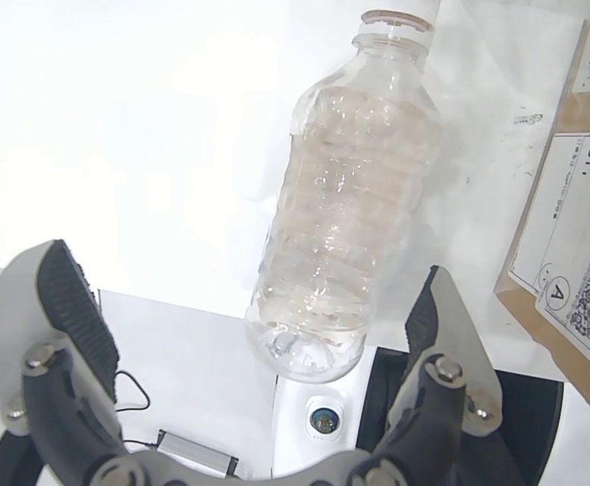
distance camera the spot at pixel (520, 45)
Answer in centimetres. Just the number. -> 17.6
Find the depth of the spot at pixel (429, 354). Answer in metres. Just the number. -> 0.096
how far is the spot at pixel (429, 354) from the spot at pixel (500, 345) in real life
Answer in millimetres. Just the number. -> 168
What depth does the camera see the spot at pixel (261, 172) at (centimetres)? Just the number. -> 20.9
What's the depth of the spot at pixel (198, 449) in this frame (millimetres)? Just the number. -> 1117
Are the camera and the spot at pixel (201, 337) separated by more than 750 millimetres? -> yes
